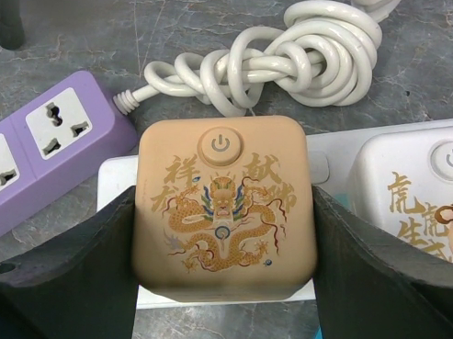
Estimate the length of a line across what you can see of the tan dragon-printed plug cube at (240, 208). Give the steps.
Real span ≈ 5.4 cm
Edges: (135, 212), (312, 206)
Span in the image = √((312 - 135)² + (212 - 206)²) = 177 px
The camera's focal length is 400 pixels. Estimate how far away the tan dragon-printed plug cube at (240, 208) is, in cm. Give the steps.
Distance from the camera = focal length · real span / span in the image = 400 · 5.4 / 177 = 12.2 cm
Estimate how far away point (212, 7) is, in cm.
27.1
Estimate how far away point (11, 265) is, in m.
0.079
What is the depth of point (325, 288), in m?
0.120
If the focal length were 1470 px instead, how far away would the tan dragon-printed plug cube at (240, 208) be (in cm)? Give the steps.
Distance from the camera = focal length · real span / span in the image = 1470 · 5.4 / 177 = 44.8 cm
